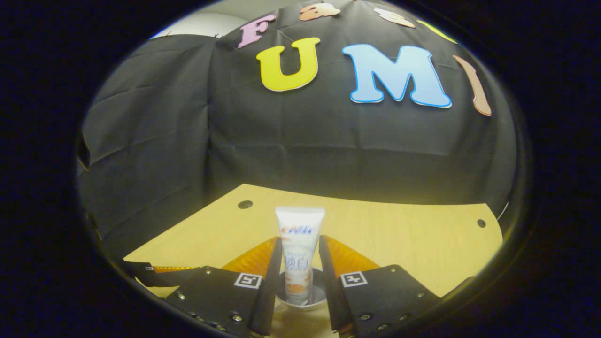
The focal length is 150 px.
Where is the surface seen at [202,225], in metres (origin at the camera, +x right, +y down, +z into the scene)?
(-0.277, 0.165, 0.332)

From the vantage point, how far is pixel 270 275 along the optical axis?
0.072 meters

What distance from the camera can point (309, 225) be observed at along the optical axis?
11.8 cm

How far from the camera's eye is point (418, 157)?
38.0 cm

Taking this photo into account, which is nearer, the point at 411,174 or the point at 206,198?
the point at 411,174

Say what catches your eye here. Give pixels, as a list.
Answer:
- cup (300,301)

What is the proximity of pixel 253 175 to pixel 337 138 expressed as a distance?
0.426 meters

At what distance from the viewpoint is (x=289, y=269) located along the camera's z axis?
125mm

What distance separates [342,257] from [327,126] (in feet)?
1.561

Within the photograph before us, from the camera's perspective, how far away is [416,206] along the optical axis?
1.150ft

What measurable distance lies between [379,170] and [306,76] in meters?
0.465

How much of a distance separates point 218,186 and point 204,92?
621mm

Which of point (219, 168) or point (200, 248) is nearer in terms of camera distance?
point (200, 248)

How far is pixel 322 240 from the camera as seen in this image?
129mm

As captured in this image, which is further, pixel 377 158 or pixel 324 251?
pixel 377 158

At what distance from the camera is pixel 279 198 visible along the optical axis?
476 millimetres

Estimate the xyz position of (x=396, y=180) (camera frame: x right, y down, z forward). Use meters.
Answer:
(0.323, 0.027, 0.439)

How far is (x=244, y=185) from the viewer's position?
59.4 cm
